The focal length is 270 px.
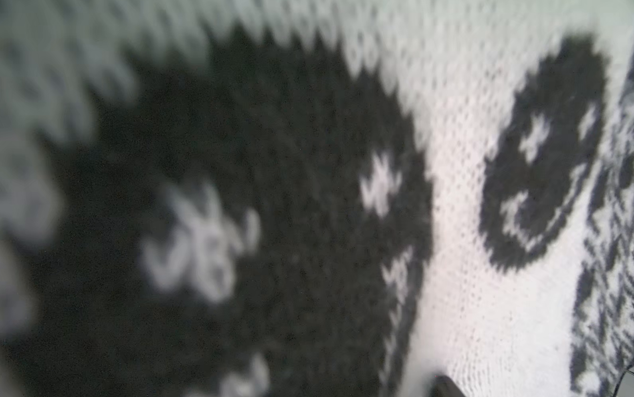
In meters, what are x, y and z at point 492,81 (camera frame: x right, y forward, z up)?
(0.045, 0.069, 0.028)

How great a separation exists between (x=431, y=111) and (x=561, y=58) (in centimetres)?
6.0

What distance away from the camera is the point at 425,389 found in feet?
0.32

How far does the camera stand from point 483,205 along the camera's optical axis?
0.267ft

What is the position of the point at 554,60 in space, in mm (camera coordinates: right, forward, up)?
(73, 83, 40)

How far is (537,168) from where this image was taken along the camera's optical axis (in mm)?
91

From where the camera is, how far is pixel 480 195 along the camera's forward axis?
0.08 m

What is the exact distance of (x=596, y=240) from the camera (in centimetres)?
15.0

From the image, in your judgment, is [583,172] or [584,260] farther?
[584,260]

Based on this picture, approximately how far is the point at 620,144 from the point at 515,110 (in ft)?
0.35

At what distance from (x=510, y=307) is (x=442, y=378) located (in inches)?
2.03

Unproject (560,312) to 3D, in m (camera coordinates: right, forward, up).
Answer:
(0.108, 0.110, -0.047)

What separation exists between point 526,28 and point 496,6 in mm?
15

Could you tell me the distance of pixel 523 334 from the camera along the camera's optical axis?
4.70 inches

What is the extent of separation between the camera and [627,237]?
5.68 inches

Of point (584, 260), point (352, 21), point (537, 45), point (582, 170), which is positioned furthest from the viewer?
point (584, 260)

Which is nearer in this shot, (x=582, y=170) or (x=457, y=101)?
(x=457, y=101)

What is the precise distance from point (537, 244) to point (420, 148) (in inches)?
3.44

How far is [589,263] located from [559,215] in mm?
65

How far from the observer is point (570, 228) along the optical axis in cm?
12.5

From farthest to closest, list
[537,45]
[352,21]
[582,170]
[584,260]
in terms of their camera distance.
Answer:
[584,260]
[582,170]
[537,45]
[352,21]

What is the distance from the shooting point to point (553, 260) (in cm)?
12.2

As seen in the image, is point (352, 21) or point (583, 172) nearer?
point (352, 21)
